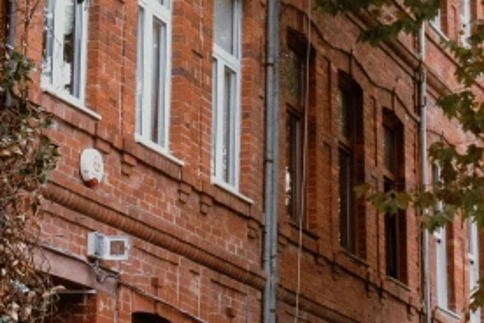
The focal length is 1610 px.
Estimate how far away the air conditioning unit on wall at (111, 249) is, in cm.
1274.6
